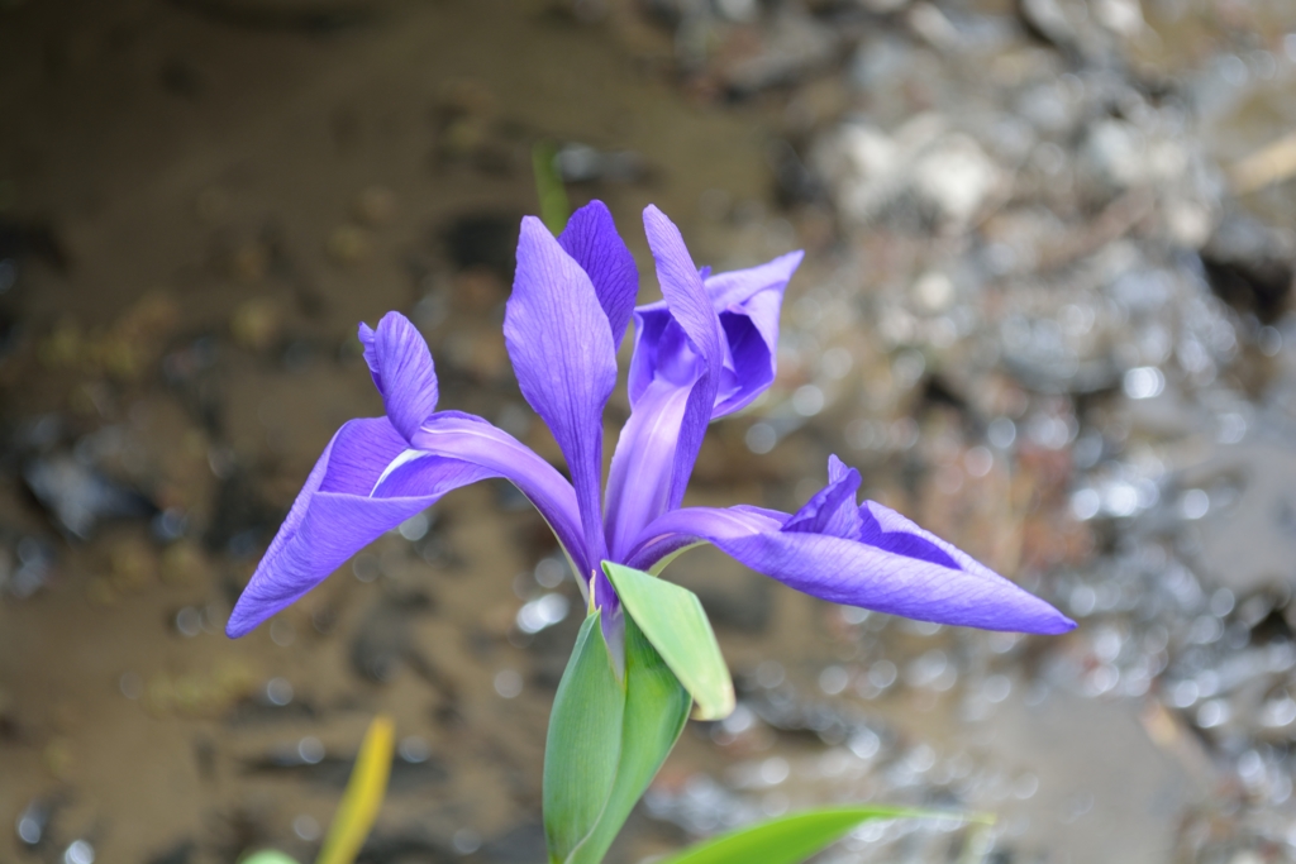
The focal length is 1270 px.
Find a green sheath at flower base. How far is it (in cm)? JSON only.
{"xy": [679, 636], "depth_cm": 13.2}
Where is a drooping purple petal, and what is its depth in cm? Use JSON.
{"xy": [857, 571], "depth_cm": 13.6}
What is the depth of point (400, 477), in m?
0.16
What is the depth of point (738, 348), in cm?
17.8
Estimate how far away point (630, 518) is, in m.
0.17
